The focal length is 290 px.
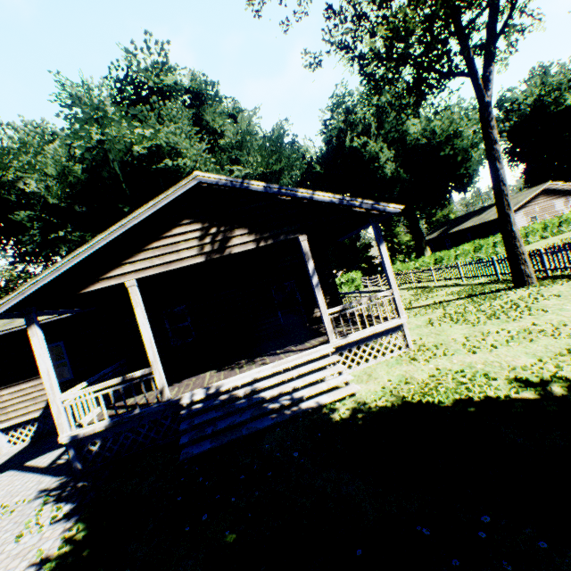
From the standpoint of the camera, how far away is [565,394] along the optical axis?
489 centimetres

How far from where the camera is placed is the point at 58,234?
18.9 m

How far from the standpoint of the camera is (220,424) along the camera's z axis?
275 inches

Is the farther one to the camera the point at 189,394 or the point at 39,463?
the point at 39,463

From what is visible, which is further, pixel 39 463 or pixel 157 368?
pixel 39 463

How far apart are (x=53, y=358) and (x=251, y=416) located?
20.7 m

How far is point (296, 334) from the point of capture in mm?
12336

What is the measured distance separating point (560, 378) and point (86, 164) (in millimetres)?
26650

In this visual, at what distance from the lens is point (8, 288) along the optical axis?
5478 cm

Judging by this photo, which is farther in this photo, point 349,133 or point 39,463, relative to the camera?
point 349,133

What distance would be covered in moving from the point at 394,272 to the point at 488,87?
1495 centimetres

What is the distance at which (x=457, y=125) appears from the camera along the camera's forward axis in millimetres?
28703

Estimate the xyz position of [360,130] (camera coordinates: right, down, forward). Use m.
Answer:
(9.10, -18.69, 34.47)

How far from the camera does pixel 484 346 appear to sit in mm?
7871

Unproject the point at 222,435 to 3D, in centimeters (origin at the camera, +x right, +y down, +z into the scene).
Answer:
(-150, 358, 679)

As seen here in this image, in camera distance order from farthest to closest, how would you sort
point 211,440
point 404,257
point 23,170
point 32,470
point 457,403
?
point 404,257 → point 23,170 → point 32,470 → point 211,440 → point 457,403

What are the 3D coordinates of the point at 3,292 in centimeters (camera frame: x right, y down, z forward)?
(-5332, 126, 5391)

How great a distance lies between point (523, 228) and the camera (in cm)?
2878

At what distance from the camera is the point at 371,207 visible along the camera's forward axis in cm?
863

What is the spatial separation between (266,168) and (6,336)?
23.0 metres

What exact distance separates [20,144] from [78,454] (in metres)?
29.1

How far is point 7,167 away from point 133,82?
13.8m

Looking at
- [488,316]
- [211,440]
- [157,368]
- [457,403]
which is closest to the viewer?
[457,403]
